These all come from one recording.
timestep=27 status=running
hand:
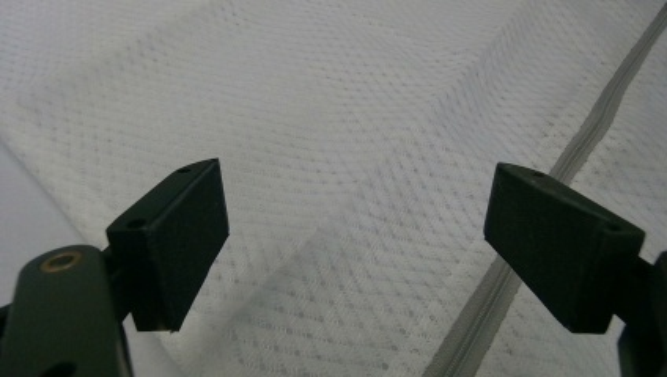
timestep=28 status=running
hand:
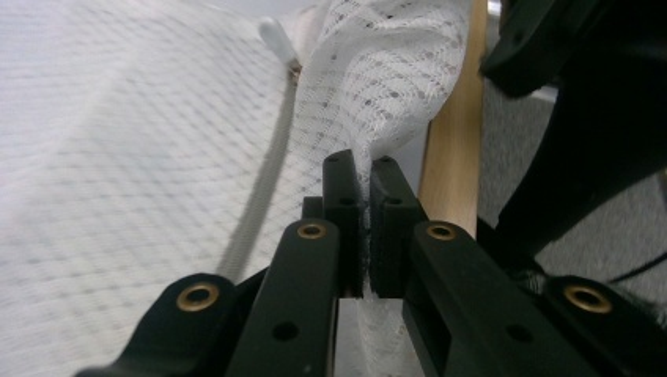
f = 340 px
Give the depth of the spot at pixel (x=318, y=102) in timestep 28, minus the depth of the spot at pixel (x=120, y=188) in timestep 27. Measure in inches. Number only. -0.9
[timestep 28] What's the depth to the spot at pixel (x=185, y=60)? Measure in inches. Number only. 7.3
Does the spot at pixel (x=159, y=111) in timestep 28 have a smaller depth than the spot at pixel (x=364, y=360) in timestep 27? no
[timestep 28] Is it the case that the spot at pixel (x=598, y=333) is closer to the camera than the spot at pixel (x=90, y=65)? yes
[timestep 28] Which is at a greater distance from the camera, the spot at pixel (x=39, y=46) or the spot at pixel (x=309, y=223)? spot at pixel (x=39, y=46)
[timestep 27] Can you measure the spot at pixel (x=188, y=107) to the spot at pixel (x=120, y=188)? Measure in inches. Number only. 2.3
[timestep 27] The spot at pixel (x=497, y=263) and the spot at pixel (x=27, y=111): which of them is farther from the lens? spot at pixel (x=27, y=111)
